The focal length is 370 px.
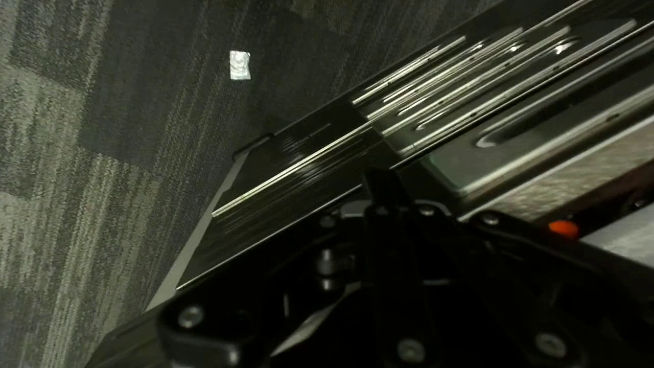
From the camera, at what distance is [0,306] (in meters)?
1.33

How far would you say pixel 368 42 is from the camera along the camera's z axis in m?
1.14

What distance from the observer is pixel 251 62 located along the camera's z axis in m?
1.13

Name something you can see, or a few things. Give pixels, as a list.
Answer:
- scrap [239, 66]

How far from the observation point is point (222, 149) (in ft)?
3.94
